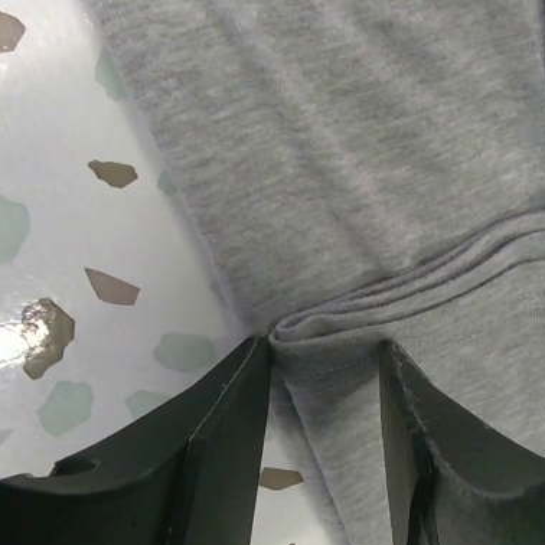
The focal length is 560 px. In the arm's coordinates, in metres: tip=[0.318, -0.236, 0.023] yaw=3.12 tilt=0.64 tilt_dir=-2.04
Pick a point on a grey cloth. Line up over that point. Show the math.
Grey cloth: pixel (464, 134)
Where the gripper would land: (317, 343)
Gap right in the picture ≈ 0.043 m
Gap up in the picture ≈ 0.055 m
Picture right, in the arm's axes = (cos(yaw), sin(yaw)) = (cos(3.12), sin(3.12)) = (-1.000, 0.022)
Picture up, in the arm's axes = (-sin(yaw), cos(yaw)) = (-0.022, -1.000)
Move = gap right * picture right + gap up * picture up = 0.043 * (-1.000, 0.022) + 0.055 * (-0.022, -1.000) = (-0.044, -0.054) m
Target = tip + move = (0.318, -0.236) + (-0.044, -0.054) = (0.274, -0.290) m
Distance to move = sqrt((-0.044)^2 + (-0.054)^2) = 0.070 m
Lined up before the move (within 0.02 m)? 0.070 >= 0.02, so no
